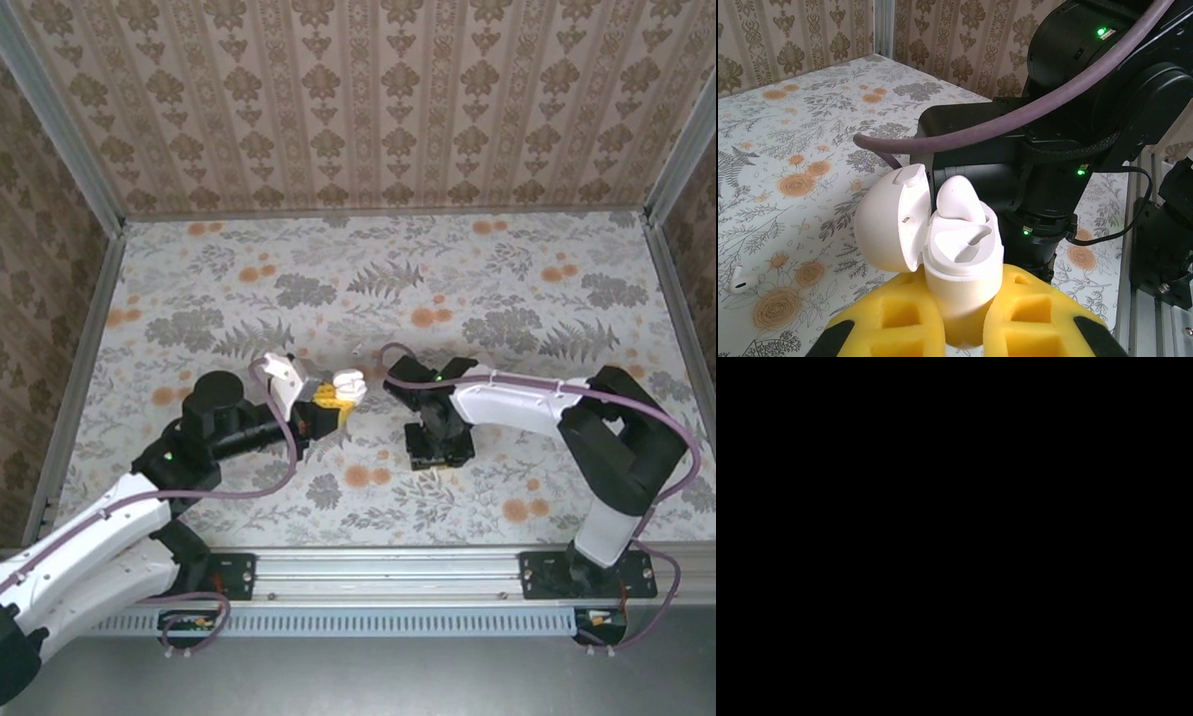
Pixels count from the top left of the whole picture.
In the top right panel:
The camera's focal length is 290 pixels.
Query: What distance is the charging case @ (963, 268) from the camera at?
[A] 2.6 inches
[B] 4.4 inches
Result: A
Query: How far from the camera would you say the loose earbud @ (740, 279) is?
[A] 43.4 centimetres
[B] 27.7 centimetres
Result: B
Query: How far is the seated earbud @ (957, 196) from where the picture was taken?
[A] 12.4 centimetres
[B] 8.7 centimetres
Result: B
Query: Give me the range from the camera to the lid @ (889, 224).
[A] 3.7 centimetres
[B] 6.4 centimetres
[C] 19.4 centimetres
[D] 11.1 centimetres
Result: B
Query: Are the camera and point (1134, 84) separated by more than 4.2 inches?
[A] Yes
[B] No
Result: A
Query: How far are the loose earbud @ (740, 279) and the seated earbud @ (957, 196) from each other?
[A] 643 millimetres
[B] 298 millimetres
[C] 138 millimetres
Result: B
